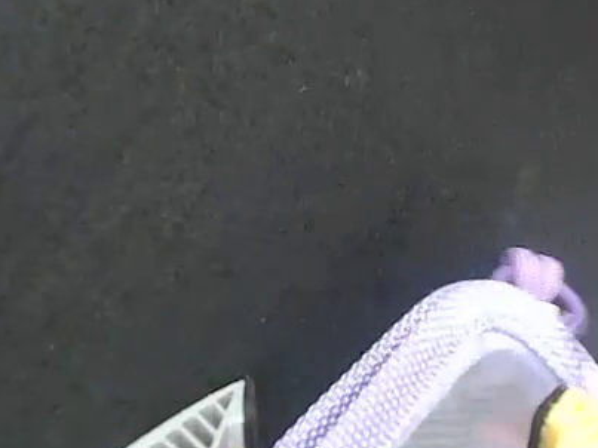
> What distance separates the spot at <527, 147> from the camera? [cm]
17.8 cm
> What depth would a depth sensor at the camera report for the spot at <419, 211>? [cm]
16.3 cm
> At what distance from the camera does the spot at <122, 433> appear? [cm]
13.1 cm
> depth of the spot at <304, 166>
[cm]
15.0 cm
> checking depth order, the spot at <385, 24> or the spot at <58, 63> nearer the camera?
the spot at <58, 63>
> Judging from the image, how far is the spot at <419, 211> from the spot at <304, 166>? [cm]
3.2 cm
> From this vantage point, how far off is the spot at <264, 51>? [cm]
14.6 cm
